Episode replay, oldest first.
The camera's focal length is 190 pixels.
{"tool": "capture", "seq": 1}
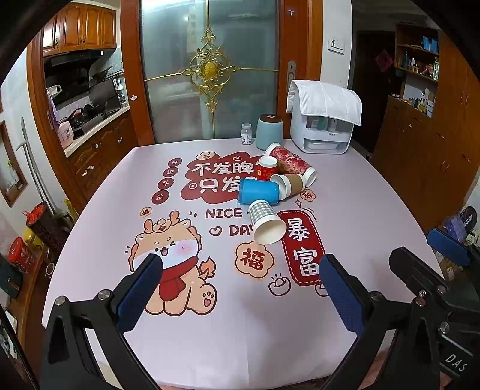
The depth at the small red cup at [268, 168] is 513 mm.
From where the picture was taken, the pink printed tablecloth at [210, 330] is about 265 mm away.
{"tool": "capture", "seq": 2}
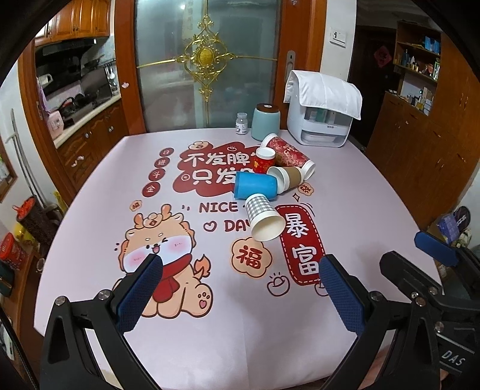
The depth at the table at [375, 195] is 511 mm.
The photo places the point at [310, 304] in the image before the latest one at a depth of 296 mm.
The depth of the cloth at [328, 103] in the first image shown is 551 mm.
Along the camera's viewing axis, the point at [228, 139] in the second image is 703 mm out.
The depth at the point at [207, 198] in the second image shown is 466 mm.
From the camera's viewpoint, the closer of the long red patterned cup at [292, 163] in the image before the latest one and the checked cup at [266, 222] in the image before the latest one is the checked cup.
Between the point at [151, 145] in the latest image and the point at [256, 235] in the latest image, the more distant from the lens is the point at [151, 145] in the latest image.
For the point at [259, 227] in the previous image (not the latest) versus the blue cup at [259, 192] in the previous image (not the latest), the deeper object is the blue cup at [259, 192] in the previous image (not the latest).
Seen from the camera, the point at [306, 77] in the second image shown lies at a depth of 507 mm.
